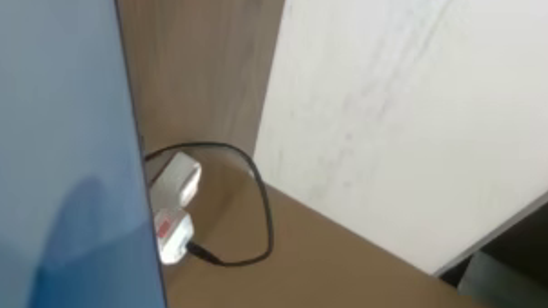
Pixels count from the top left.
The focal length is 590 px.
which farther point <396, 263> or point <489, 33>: point <396, 263>
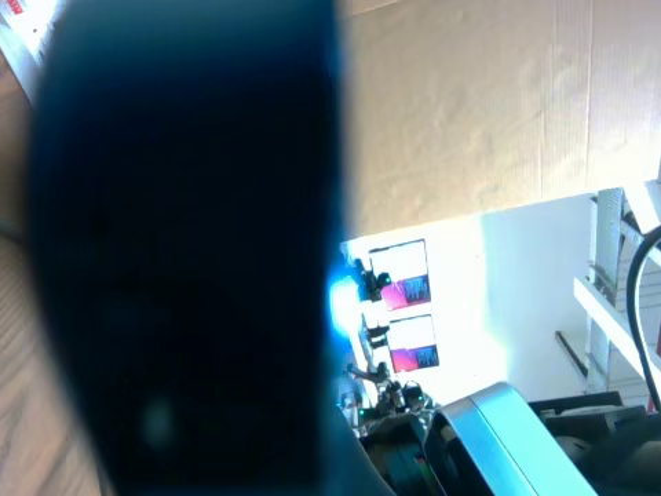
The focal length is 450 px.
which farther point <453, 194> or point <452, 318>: point <452, 318>
